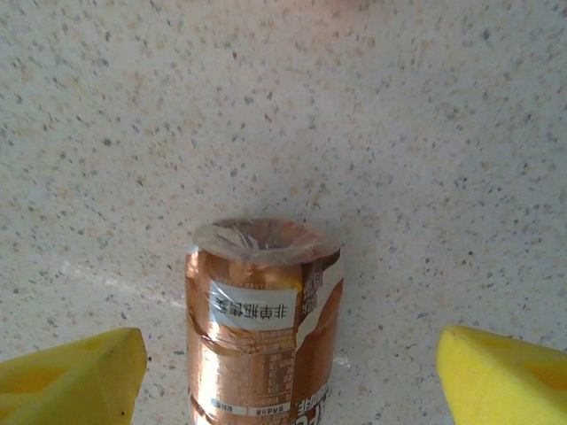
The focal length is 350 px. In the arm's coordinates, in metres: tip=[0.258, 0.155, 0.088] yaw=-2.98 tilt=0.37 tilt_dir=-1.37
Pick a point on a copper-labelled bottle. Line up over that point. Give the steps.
Copper-labelled bottle: pixel (261, 328)
Spot straight below the gripper: (290, 322)
Offset right in the picture ≈ -0.009 m
Offset up in the picture ≈ -0.002 m
Picture right, in the arm's axes = (cos(yaw), sin(yaw)) = (cos(-2.98), sin(-2.98)) = (-0.987, -0.161)
Picture up, in the arm's axes = (-sin(yaw), cos(yaw)) = (0.161, -0.987)
Move = offset right × picture right + offset up × picture up = -0.009 × (-0.987, -0.161) + (-0.002) × (0.161, -0.987) = (0.009, 0.003) m
New position = tip + move = (0.258, 0.155) + (0.009, 0.003) = (0.267, 0.158) m
Length of the move = √(0.009² + 0.003²) = 0.009 m
Lined up to begin with (within 0.02 m)? 0.009 < 0.02, so yes
